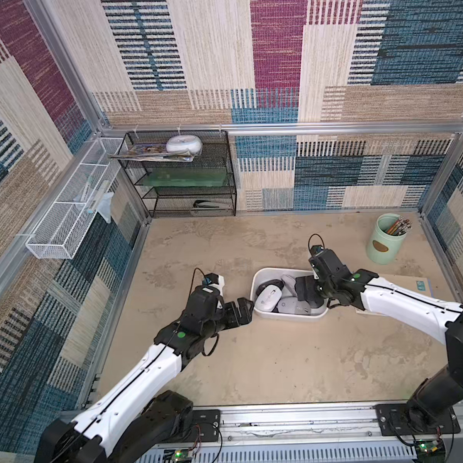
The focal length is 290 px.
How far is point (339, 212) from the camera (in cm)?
125.8
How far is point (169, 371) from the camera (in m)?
0.537
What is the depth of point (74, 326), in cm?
82.8
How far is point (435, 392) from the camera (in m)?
0.587
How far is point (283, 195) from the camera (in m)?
1.210
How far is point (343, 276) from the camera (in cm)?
68.4
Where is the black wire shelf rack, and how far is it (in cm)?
(166, 192), 117.1 cm
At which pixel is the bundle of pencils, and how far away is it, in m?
(401, 226), 0.941 m
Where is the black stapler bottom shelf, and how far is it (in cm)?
(208, 203), 111.6 cm
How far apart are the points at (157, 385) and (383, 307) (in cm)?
44.3
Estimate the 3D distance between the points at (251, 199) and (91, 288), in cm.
64.9
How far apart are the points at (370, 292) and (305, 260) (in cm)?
48.7
